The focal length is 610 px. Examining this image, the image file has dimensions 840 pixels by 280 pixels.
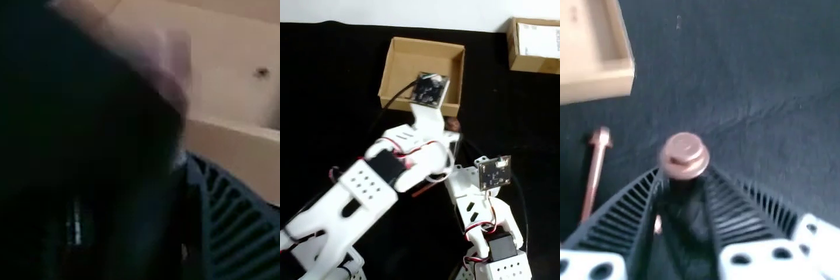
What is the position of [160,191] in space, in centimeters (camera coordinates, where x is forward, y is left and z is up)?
(12.1, -0.4, -1.0)

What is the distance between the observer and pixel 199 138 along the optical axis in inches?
10.85

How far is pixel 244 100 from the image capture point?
1.095ft

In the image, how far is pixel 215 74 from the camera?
351mm

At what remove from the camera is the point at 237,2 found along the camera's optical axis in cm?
38.3

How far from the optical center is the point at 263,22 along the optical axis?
38.6cm

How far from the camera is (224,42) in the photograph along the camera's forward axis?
37.4 cm

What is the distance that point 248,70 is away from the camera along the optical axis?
0.353m

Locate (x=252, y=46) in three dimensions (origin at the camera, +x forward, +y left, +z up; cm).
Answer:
(37.0, -6.9, 5.7)

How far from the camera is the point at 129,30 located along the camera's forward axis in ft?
1.283

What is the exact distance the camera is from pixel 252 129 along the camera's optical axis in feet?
0.862

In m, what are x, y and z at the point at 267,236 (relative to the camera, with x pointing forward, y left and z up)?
(0.104, -0.021, -0.016)
